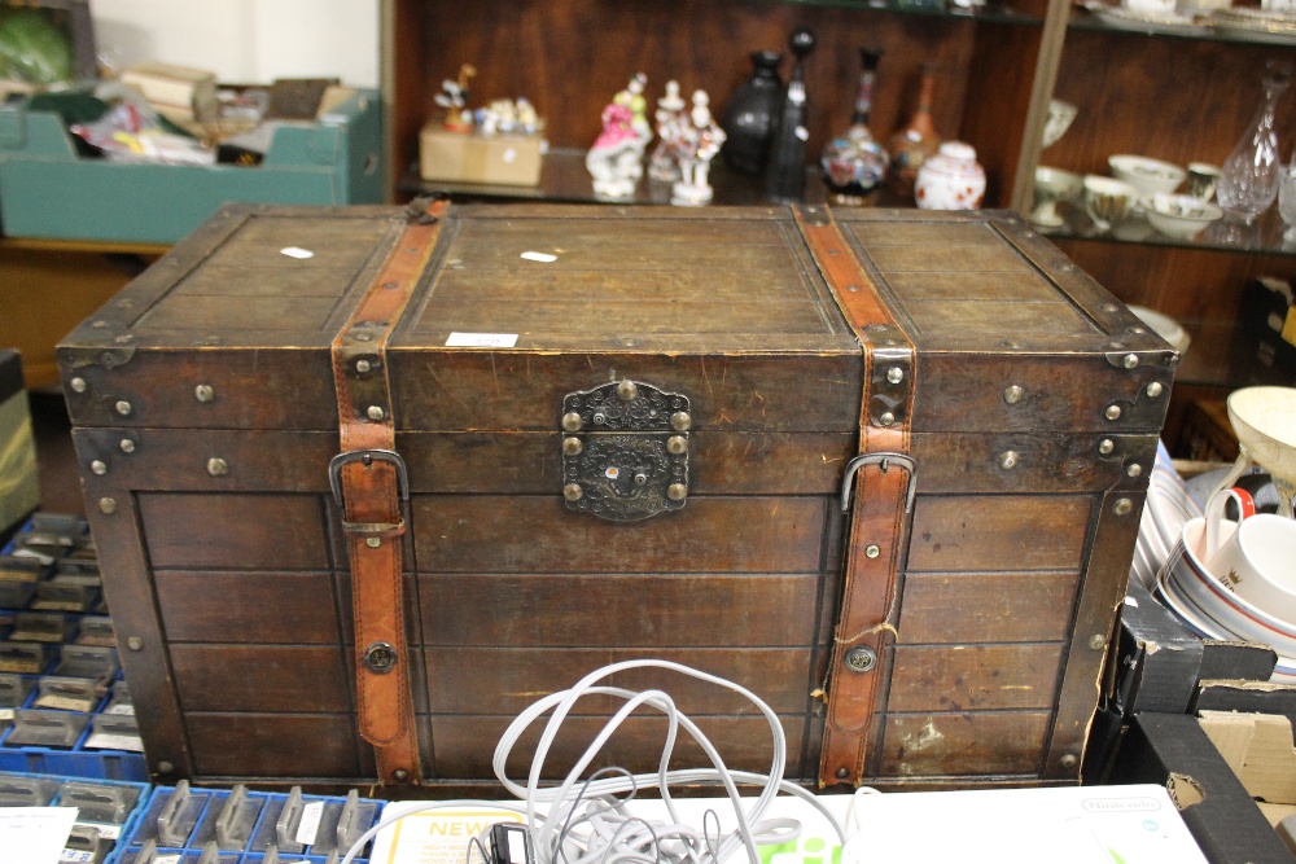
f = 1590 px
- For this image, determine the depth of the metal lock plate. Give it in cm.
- 109.2 cm
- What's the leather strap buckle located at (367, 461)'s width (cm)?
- 5.4 cm
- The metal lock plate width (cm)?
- 8.6 cm
